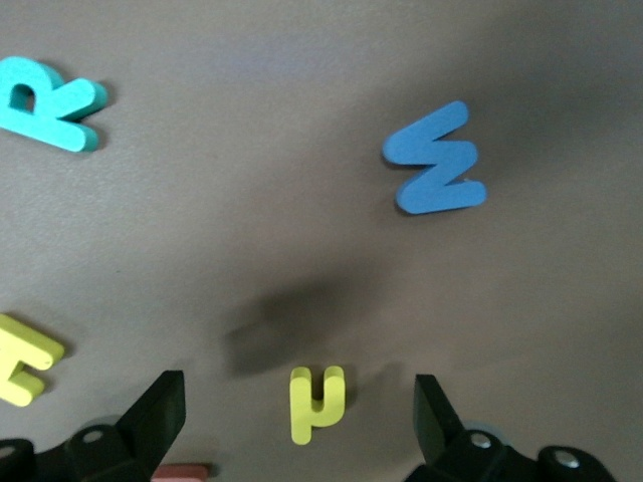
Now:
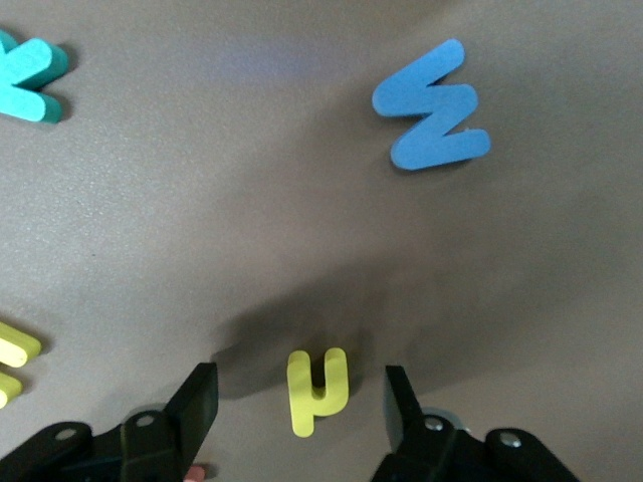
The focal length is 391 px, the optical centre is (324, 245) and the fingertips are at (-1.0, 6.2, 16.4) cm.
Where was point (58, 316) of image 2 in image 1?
[82, 325]
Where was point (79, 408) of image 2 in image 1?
[95, 406]
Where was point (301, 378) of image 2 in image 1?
[302, 392]
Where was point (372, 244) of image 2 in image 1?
[373, 275]
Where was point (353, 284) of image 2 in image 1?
[353, 311]
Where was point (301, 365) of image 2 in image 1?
[303, 380]
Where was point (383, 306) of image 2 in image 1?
[380, 331]
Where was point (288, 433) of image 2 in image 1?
[288, 440]
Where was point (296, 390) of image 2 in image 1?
[297, 402]
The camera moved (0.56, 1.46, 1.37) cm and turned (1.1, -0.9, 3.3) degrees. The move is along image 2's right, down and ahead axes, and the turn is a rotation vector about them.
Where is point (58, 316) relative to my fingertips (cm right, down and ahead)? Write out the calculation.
Same point in image 1: (82, 325)
Lens distortion: small
Without the rotation = (82, 325) rotated by (-1.1, 0.9, -3.3) degrees = (95, 346)
Parallax in x = 95 − 58 = 37 px
Pixels from centre = 95 − 324 = -229 px
Depth = (focal length × move right − pixels from centre × move ahead) ÷ parallax = (391 × 0.56 − (-229) × 1.37) ÷ 37 = (218.96 − (-313.73)) ÷ 37 = 532.69 ÷ 37 = 14.4 cm
Right of the camera = (x − centre x) × depth ÷ focal length = (58 − 324) × 14.4 ÷ 391 = -9.8 cm
Down from the camera = (y − centre y) × depth ÷ focal length = (316 − 245) × 14.4 ÷ 391 = 2.6 cm
From the fingertips = (right, down, depth) − fingertips = (-9.8, 2.6, 14.4) − (-1.0, 6.2, 16.4) = (-8.8, -3.6, -2.0) cm
Between the fingers? no
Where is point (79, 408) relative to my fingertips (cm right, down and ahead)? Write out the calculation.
Same point in image 1: (95, 406)
Lens distortion: small
Without the rotation = (95, 406) rotated by (-1.1, 0.9, -3.3) degrees = (111, 426)
Parallax in x = 111 − 79 = 32 px
Pixels from centre = 111 − 324 = -213 px
Depth = (focal length × move right − pixels from centre × move ahead) ÷ parallax = (391 × 0.56 − (-213) × 1.37) ÷ 32 = (218.96 − (-291.81)) ÷ 32 = 510.77 ÷ 32 = 16.0 cm
Right of the camera ≈ -10.2 cm
Down from the camera ≈ 6.8 cm
From the fingertips = (right, down, depth) − fingertips = (-10.2, 6.8, 16.0) − (-1.0, 6.2, 16.4) = (-9.2, 0.6, -0.4) cm
Between the fingers? no
